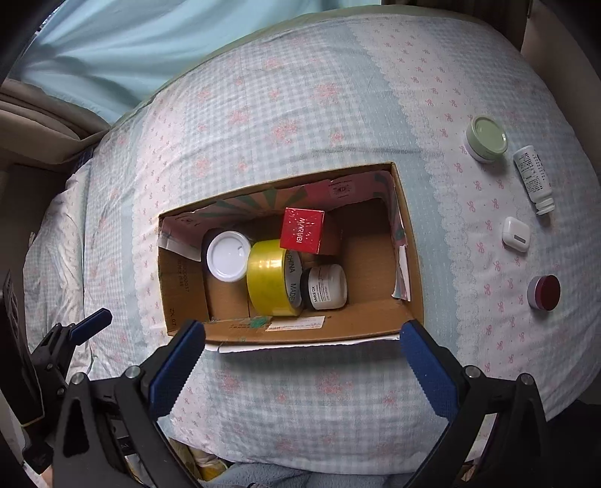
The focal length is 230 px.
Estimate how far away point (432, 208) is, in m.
0.278
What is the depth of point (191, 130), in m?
0.401
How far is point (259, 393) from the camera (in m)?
0.323
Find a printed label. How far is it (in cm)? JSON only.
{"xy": [305, 322], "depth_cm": 25.6}
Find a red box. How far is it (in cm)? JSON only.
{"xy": [307, 231], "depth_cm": 21.6}
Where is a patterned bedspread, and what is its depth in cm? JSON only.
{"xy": [374, 87], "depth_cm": 29.8}
